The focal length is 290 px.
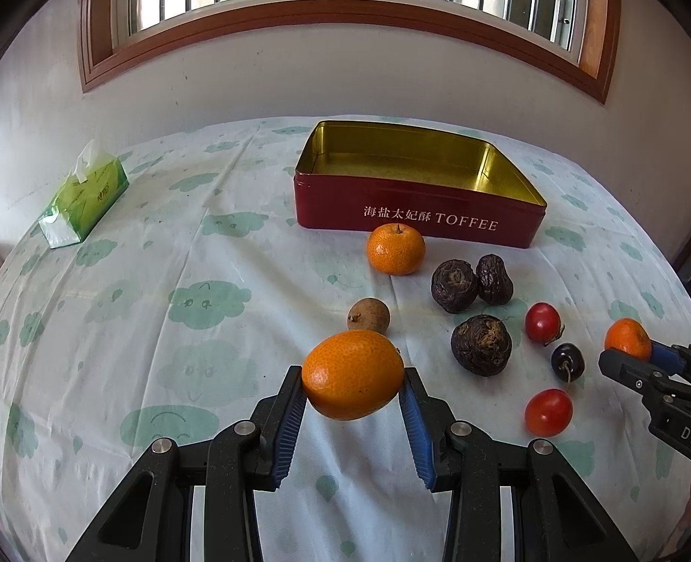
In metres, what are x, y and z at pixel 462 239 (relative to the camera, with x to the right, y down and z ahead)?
(0.106, -0.039, 0.243)

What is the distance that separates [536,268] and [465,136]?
0.211 metres

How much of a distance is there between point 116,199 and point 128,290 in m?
0.224

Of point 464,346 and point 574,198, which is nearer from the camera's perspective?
point 464,346

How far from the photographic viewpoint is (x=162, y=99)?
0.514m

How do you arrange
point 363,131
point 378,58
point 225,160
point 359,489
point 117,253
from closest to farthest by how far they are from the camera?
point 359,489, point 117,253, point 363,131, point 225,160, point 378,58

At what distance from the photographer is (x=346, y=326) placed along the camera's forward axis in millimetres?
178

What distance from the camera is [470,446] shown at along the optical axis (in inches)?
2.41

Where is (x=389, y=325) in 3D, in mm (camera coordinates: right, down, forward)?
(28, 28, 179)

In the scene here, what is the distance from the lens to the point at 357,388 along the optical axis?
0.094 metres

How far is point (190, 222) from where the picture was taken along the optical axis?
0.253 meters

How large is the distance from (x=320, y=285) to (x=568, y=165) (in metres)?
0.696

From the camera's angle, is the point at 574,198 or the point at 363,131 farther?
the point at 574,198

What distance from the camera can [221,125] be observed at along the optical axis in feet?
1.559

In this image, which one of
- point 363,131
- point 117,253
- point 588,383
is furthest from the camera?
point 363,131

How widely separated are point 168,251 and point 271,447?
0.743 ft

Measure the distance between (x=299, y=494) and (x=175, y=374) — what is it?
0.341 feet

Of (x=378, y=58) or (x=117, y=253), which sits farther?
(x=378, y=58)

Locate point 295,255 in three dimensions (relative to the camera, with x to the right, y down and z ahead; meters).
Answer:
(-0.039, -0.020, 0.222)

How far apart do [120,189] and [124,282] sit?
0.221 metres

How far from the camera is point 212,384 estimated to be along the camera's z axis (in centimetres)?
14.7

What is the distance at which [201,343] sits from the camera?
16.4 cm

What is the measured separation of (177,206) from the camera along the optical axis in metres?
0.276
